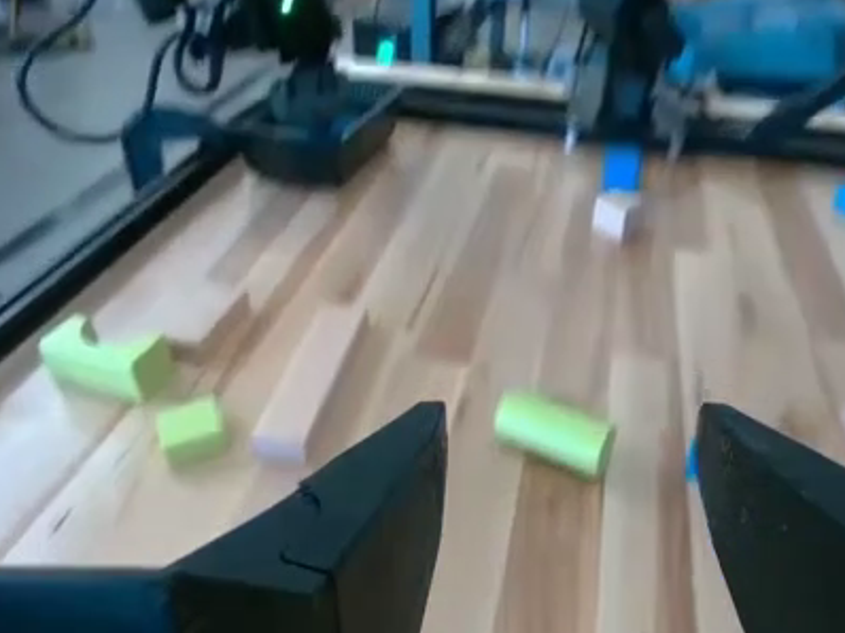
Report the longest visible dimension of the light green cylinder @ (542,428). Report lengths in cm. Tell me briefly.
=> Probably 6.4 centimeters.
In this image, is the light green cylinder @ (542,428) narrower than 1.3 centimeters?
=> No.
